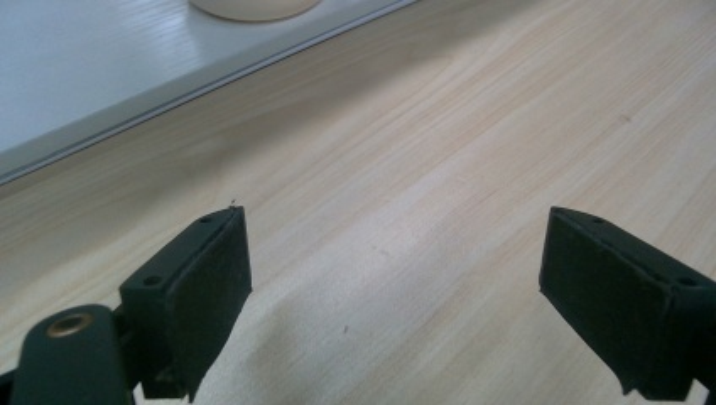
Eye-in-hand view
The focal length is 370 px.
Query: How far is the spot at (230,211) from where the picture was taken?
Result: 9.3 centimeters.
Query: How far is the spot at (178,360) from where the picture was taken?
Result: 6.3 centimeters.
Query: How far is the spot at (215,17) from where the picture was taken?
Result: 18.6 centimeters.
